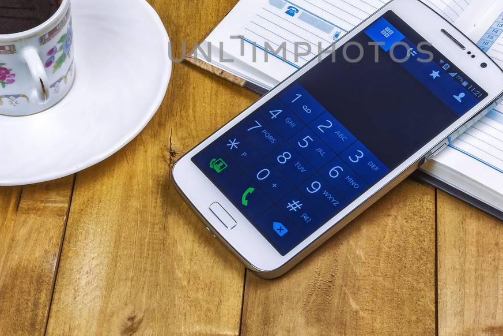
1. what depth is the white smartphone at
56.1 centimeters
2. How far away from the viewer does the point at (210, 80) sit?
60.4 centimeters
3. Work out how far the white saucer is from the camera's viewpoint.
55.6 centimeters
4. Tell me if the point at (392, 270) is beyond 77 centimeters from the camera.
No
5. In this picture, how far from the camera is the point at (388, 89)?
57.2 centimeters
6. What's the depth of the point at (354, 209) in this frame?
54.6 centimeters
